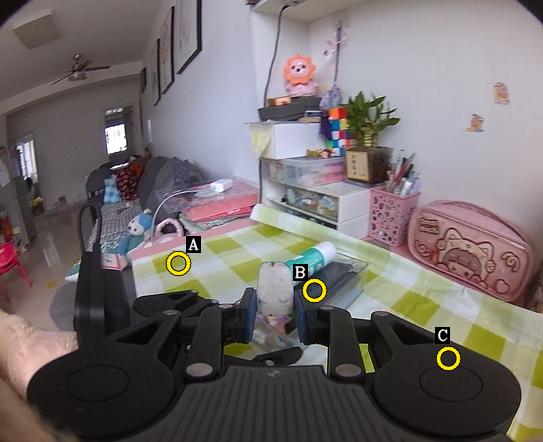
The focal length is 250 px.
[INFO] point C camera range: 52mm
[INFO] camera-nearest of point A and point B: point B
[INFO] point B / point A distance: 262mm
